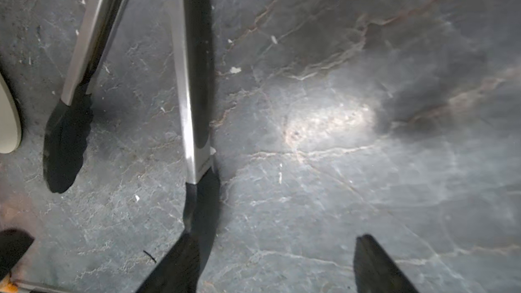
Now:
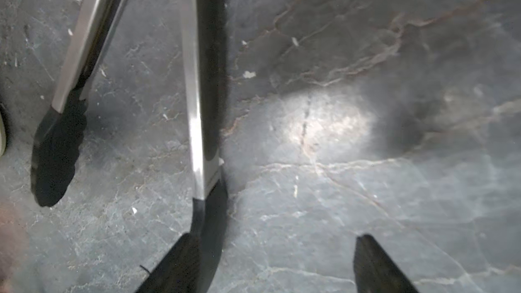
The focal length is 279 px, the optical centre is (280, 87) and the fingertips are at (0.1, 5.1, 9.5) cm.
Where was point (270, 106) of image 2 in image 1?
[254, 99]
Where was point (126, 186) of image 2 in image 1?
[129, 175]
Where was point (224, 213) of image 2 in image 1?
[217, 199]
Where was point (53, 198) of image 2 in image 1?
[63, 185]
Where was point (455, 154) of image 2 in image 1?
[419, 142]
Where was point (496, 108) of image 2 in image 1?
[452, 99]
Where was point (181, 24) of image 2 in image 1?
[171, 23]
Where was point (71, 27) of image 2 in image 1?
[77, 27]
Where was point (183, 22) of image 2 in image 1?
[175, 23]
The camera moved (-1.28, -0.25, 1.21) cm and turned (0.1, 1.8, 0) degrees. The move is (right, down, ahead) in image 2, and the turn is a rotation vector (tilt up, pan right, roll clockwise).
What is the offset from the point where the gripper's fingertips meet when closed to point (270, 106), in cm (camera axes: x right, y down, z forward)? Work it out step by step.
Same point in image 1: (254, 99)
Lens distortion: small
With the camera's turn undone = (254, 99) rotated by (-0.1, -1.8, 0) degrees = (245, 100)
Disparity in x = 245 − 270 = -25 px
Pixels from centre = 245 − 280 = -35 px
Depth = (focal length × move right − pixels from centre × move ahead) / disparity = (279 × (-1.28) − (-35) × 1.21) / (-25) = (-357.12 − (-42.35)) / (-25) = -314.77 / (-25) = 12.6 cm
Right of the camera = (x − centre x) × depth / focal length = (270 − 280) × 12.6 / 279 = -0.5 cm
Down from the camera = (y − centre y) × depth / focal length = (106 − 87) × 12.6 / 279 = 0.9 cm
From the fingertips = (right, down, depth) − fingertips = (-0.5, 0.9, 12.6) − (0.1, 5.1, 9.5) = (-0.6, -4.2, 3.1) cm
Between the fingers? no
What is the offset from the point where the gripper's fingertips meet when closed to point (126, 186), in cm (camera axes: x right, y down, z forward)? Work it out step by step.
Same point in image 1: (129, 175)
Lens distortion: small
With the camera's turn undone = (129, 175) rotated by (-0.1, -1.8, 0) degrees = (117, 177)
Disparity in x = 117 − 126 = -9 px, too small to triangulate
Estimated depth ≈ 19.7 cm
Right of the camera ≈ -10.9 cm
Down from the camera ≈ 6.5 cm
From the fingertips = (right, down, depth) − fingertips = (-10.9, 6.5, 19.7) − (0.1, 5.1, 9.5) = (-11.0, 1.4, 10.2) cm
Between the fingers? no
